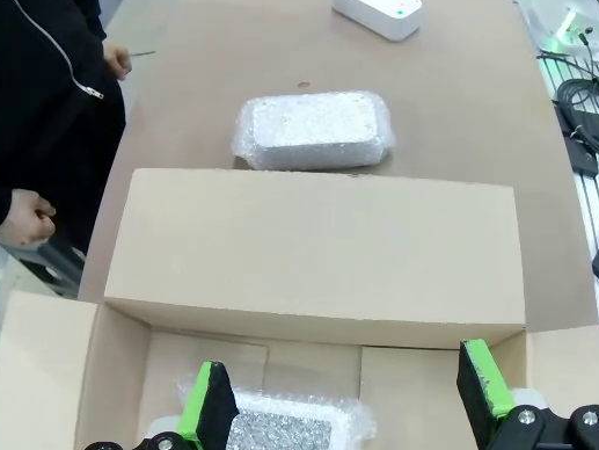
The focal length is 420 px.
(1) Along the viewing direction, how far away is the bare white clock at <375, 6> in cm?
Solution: 54
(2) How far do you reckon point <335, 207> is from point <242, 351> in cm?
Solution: 17
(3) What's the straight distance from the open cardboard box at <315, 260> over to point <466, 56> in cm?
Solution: 43
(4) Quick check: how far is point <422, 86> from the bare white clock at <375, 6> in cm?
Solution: 14
